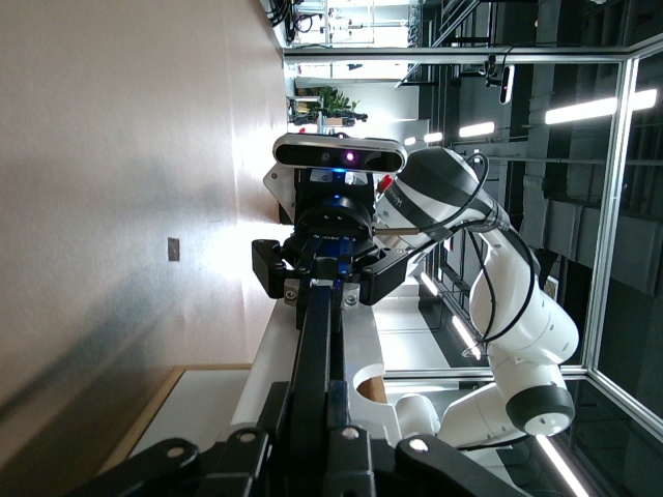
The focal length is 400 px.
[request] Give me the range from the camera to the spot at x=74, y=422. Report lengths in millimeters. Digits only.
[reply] 250
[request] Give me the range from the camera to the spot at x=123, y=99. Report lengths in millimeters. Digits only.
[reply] 318
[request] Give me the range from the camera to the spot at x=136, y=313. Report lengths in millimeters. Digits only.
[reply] 332
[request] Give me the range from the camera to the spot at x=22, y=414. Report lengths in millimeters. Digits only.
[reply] 210
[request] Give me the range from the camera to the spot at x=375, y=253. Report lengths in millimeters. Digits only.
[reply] 304
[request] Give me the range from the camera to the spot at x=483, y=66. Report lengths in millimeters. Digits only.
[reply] 1321
